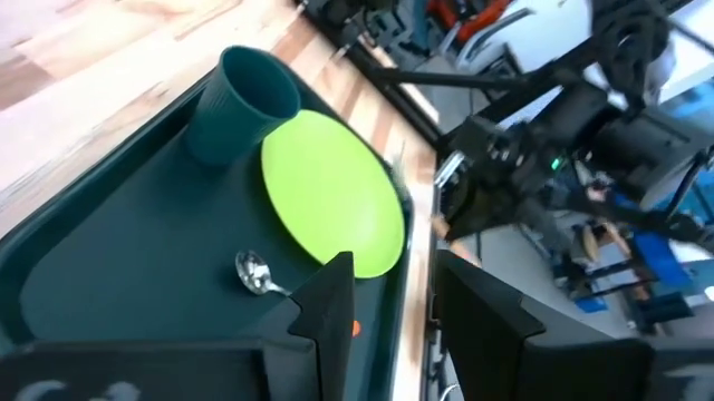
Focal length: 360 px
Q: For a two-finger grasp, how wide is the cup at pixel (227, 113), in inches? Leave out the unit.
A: 2.8
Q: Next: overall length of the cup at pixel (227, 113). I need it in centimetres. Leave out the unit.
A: 11.9
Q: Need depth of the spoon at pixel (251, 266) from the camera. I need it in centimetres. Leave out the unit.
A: 34.7
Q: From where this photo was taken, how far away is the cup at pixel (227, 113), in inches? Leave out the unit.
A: 12.2
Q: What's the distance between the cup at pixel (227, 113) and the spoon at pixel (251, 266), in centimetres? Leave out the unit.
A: 14.4
